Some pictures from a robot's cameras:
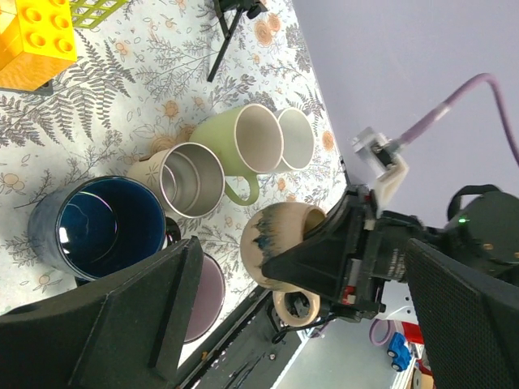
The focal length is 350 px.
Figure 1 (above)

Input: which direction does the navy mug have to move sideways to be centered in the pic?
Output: Right
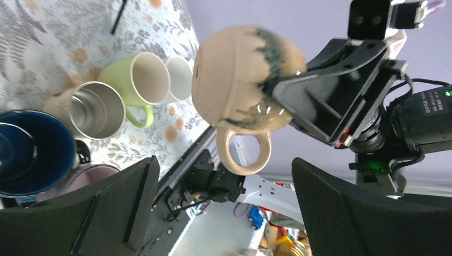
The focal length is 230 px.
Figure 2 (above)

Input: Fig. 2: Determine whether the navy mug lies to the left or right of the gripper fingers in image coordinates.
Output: Left
